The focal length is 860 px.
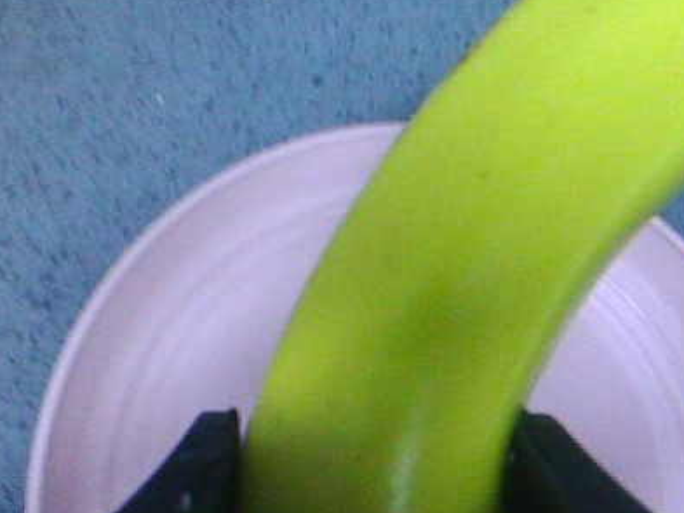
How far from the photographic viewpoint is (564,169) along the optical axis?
9.0 cm

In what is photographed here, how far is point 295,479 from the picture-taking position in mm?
95

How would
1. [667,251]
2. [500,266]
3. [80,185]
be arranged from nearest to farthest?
[500,266], [667,251], [80,185]

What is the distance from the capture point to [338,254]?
0.099 meters

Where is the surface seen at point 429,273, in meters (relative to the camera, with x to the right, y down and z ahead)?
(0.009, 0.002, 0.092)

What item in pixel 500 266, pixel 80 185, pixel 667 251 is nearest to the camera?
pixel 500 266

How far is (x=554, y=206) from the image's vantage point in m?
0.090

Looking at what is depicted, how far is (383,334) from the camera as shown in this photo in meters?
0.093

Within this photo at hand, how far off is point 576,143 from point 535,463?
0.035m

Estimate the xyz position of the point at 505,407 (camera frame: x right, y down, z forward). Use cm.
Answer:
(1.8, 1.7, 9.6)

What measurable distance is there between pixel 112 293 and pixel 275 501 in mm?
144

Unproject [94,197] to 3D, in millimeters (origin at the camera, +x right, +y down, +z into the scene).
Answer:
(-74, -18, 263)

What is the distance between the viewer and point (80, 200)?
0.859ft

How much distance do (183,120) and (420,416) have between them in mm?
199

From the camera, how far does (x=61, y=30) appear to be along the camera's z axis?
0.280 m

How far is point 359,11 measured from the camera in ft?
0.948

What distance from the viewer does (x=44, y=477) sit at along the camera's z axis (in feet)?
0.728

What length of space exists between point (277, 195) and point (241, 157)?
0.033m

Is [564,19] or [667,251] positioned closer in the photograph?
[564,19]

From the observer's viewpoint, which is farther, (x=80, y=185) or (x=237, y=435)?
(x=80, y=185)

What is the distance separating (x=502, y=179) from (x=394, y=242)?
0.014m

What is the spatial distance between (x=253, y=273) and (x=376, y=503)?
0.159 m
